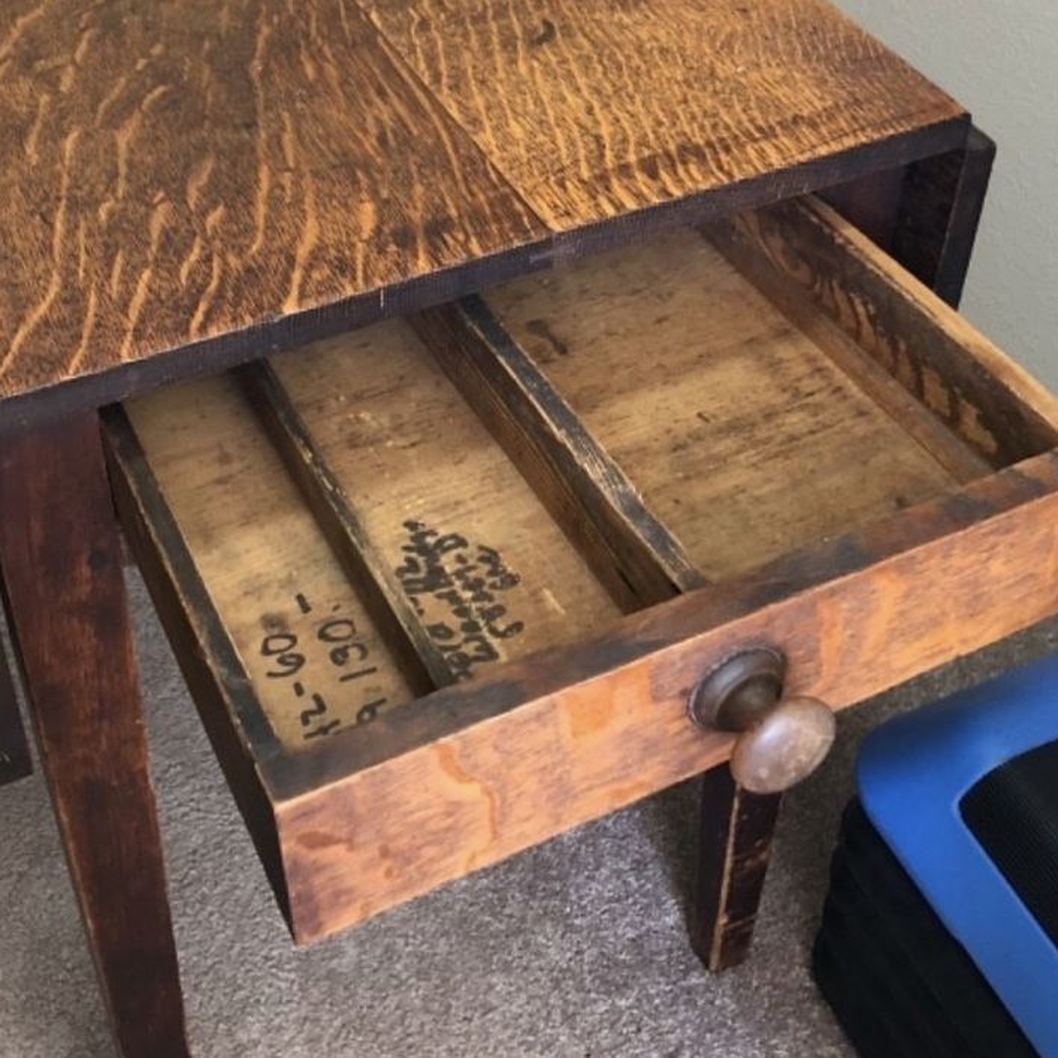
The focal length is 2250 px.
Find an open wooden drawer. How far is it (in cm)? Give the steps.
Position in the image: (589, 538)
Edges: (184, 658), (1054, 401)
Apparent size = √((1054 - 184)² + (658 - 401)²) = 907 px
Physical size ≈ 48.8 cm
Depth = focal length · physical size / apparent size = 2250 · 48.8 / 907 = 121.1 cm
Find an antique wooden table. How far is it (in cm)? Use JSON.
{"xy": [299, 233], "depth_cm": 116.4}
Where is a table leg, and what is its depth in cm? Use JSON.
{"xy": [100, 764], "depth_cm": 120.2}
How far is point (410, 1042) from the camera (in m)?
1.58
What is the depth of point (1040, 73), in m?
1.82
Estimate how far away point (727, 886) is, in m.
1.56
